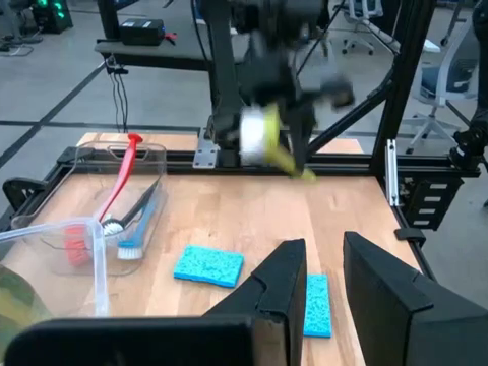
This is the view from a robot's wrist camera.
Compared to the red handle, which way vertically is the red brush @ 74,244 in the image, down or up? down
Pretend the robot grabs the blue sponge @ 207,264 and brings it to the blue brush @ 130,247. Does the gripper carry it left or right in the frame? left
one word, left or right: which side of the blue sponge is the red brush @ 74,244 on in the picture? left
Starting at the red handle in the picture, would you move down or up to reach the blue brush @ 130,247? down
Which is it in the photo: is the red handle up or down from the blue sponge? up
